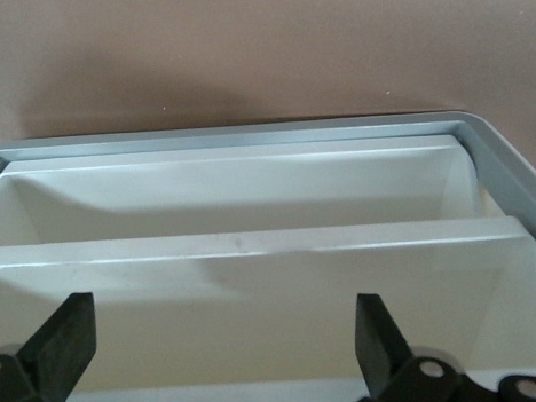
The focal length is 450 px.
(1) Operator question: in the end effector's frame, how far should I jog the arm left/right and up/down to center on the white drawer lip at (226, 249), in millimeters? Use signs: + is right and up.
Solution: (-1, 21)
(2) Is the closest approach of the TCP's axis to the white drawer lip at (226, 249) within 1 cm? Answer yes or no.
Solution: No
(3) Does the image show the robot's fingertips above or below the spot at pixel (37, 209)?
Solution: Below
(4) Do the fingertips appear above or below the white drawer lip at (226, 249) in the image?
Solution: Below
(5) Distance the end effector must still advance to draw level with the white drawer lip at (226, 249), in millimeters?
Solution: 19
